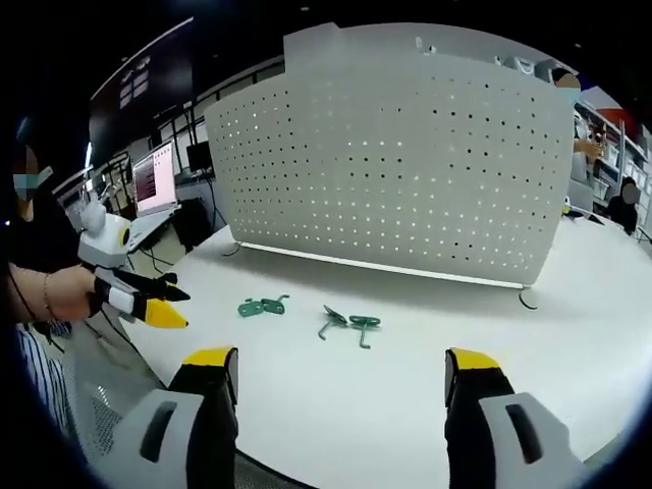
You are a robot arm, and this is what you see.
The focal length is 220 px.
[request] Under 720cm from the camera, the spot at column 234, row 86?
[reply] yes
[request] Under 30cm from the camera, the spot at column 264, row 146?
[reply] no
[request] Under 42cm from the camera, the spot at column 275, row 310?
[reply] yes
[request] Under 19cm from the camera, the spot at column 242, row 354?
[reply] no
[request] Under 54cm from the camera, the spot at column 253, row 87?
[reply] yes
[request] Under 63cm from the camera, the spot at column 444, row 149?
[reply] yes
